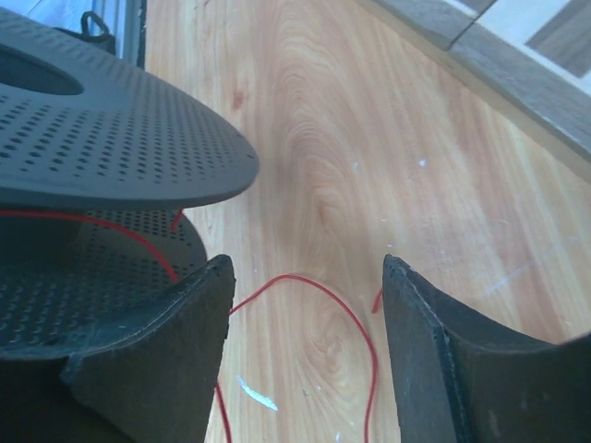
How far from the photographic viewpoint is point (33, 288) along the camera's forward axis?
139 millimetres

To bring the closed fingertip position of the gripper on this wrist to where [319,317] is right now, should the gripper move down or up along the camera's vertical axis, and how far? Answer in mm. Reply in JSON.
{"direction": "down", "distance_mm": 36}

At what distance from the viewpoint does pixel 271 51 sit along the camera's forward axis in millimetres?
299

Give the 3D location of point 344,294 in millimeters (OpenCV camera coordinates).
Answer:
(27, 40, 214)

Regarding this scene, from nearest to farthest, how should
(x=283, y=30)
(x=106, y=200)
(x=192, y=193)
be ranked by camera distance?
(x=106, y=200)
(x=192, y=193)
(x=283, y=30)

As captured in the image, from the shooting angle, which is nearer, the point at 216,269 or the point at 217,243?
the point at 216,269

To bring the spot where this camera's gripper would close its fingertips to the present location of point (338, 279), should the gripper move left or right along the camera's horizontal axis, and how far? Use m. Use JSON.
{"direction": "right", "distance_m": 0.021}

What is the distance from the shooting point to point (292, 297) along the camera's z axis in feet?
0.76

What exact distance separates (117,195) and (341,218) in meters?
0.15

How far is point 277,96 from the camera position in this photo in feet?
0.93

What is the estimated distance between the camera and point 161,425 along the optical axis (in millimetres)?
84

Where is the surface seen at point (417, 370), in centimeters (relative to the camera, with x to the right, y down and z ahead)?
(2.7, 3.3, 8.6)

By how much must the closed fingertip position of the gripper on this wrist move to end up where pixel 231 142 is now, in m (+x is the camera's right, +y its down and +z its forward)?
(-0.031, -0.052, 0.025)

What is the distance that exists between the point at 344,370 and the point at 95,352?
0.527 feet

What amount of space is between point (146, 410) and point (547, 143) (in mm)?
178

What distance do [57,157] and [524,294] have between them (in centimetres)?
17.5

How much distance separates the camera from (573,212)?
16.1cm

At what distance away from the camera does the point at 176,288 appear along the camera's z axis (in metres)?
0.11

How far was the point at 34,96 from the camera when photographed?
12.2 cm

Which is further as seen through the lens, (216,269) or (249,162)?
(249,162)

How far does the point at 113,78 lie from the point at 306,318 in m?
0.15

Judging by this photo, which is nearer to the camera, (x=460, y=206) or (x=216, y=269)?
(x=216, y=269)

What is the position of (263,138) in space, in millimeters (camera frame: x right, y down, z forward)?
(-22, -58, 280)

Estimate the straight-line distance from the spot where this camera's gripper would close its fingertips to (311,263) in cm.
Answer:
8.2

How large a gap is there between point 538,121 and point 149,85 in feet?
0.58

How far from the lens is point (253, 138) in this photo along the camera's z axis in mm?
286

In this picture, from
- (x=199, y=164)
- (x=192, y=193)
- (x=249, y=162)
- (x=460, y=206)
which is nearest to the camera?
(x=192, y=193)
